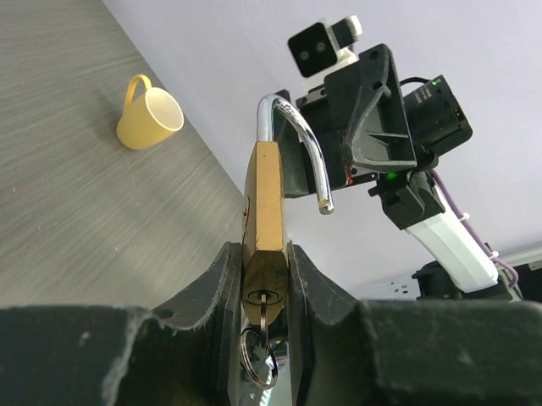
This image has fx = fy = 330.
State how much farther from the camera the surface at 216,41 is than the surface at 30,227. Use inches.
12.0 inches
